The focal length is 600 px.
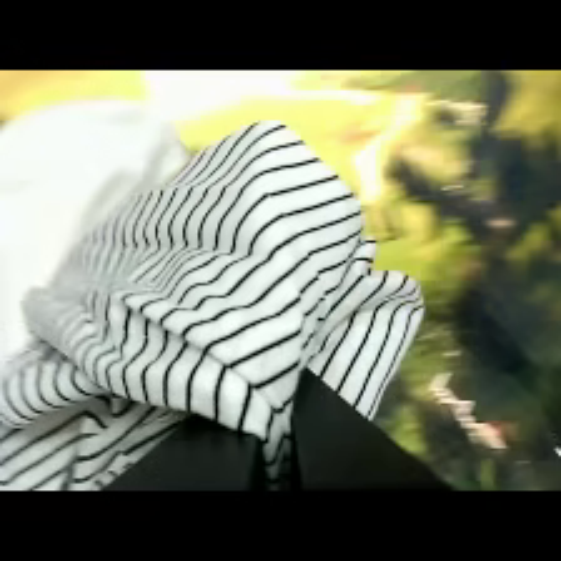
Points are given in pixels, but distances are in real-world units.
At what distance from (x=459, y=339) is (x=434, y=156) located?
0.119 metres

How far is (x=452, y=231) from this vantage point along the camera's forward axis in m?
0.387

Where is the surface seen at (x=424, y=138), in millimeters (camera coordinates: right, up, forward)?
(104, 97, 387)

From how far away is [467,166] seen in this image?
1.272ft

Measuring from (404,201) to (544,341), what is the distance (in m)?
0.128

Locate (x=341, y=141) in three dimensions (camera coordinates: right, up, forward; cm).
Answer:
(5.1, 9.5, 38.6)

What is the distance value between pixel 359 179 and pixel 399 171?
0.087 feet

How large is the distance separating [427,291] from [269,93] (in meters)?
0.163

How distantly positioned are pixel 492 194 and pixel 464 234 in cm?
3.2

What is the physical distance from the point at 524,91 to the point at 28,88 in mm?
317

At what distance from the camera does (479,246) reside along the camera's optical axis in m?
0.387

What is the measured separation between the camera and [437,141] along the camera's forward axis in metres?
0.387

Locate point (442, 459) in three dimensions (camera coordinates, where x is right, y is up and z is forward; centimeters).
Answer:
(11.4, -10.8, 38.2)

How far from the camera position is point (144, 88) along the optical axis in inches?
15.10

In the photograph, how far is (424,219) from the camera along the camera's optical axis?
0.386 m

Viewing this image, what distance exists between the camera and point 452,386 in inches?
15.09

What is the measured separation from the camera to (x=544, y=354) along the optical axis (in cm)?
38.8

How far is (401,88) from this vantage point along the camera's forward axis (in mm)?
388
